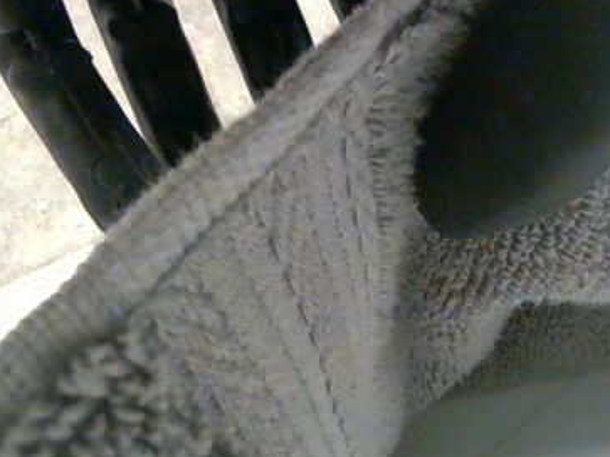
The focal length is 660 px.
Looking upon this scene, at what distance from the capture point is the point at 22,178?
2.090 ft

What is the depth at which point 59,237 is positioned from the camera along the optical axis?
2.166 feet

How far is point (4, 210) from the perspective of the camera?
63.4 centimetres

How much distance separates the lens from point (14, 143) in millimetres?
630

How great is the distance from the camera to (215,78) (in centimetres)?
71.2
